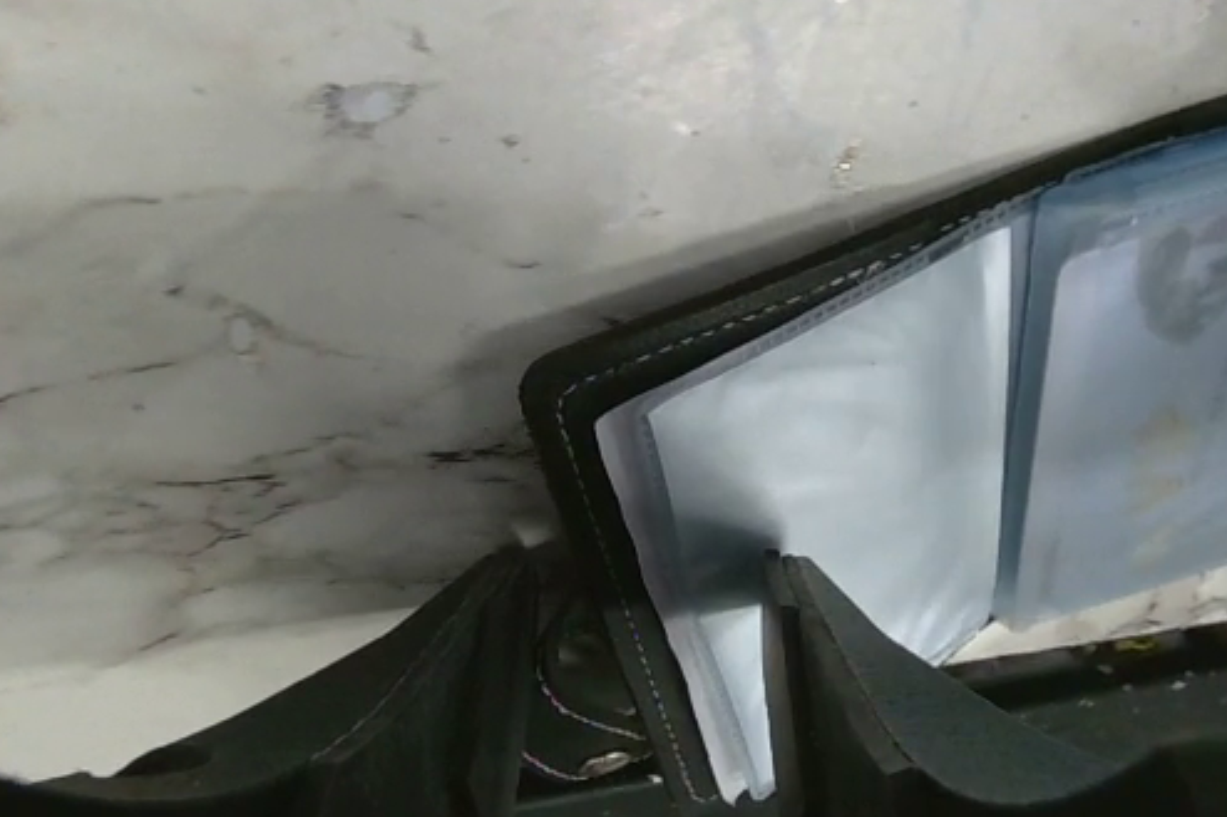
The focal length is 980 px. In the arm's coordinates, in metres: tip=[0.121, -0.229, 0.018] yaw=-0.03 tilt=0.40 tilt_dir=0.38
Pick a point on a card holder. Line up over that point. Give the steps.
Card holder: at (629, 376)
Going straight down, the gripper lands at: (647, 574)
Gap right in the picture ≈ -0.001 m
Gap up in the picture ≈ 0.039 m
Picture right, in the arm's axes = (cos(yaw), sin(yaw)) = (cos(-0.03), sin(-0.03)) = (1.000, -0.030)
Picture up, in the arm's axes = (-sin(yaw), cos(yaw)) = (0.030, 1.000)
Move = gap right × picture right + gap up × picture up = -0.001 × (1.000, -0.030) + 0.039 × (0.030, 1.000) = (0.000, 0.039) m
Goal = tip + move = (0.121, -0.229) + (0.000, 0.039) = (0.121, -0.190) m
Length of the move = √(0.000² + 0.039²) = 0.039 m
Lined up before moving (within 0.02 m)? 0.039 ≥ 0.02, so no
